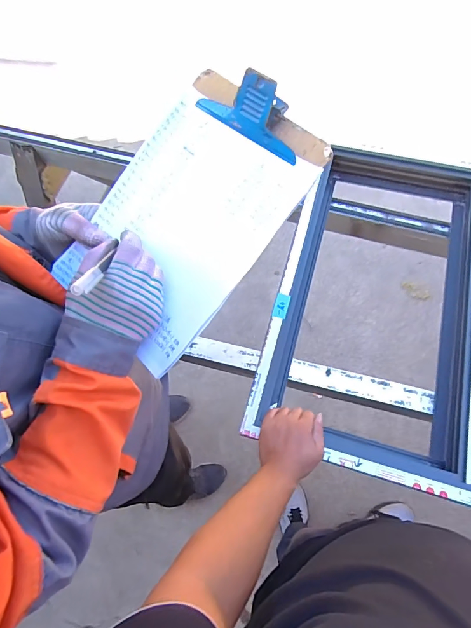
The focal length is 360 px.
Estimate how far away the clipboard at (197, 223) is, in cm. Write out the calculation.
Edges: (315, 135), (141, 362)
True span: about 33.1 cm
Apparent span = sqrt((315 - 141)^2 + (362 - 135)^2) = 286 px
Depth = focal length * true span / apparent span = 360 * 33.1 / 286 = 41.7 cm
